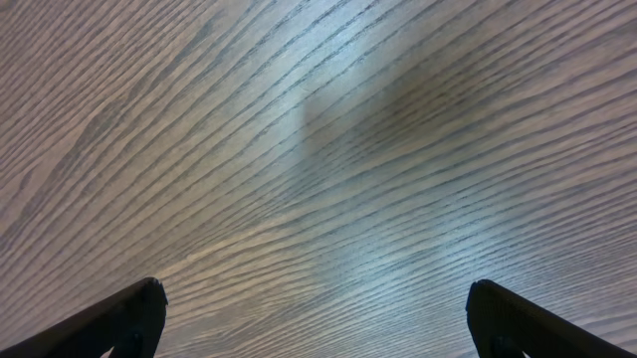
Operator: Any idea how far the spot at column 493, row 305 is from the spot at column 484, row 108?
[a] 26.6 cm
[b] 6.0 cm
[c] 55.7 cm
[d] 12.7 cm
Robot: d
Operator: How far from the camera would you say the spot at column 600, row 166 is?
[a] 17.6 cm
[b] 35.7 cm
Robot: a
Operator: Work out which of the spot at column 484, row 108 and the spot at column 493, row 305 is closer to the camera.
[a] the spot at column 493, row 305
[b] the spot at column 484, row 108
Robot: a
Operator: Determine whether the spot at column 488, row 320 is located at a distance greater than 4 cm from the camera.
[a] No
[b] Yes
Robot: b
Operator: Tell me the distance from the viewpoint to the spot at column 29, row 66.
[a] 21.6 cm
[b] 4.9 cm
[c] 10.3 cm
[d] 2.3 cm
Robot: a
Operator: I'm wondering how far the spot at column 488, row 320 is from the spot at column 30, row 47.
[a] 5.4 cm
[b] 9.5 cm
[c] 16.7 cm
[d] 29.3 cm
Robot: d
Operator: what depth is the spot at column 576, row 244 at
[a] 19.4 cm
[b] 82.9 cm
[c] 171.5 cm
[d] 40.1 cm
Robot: a
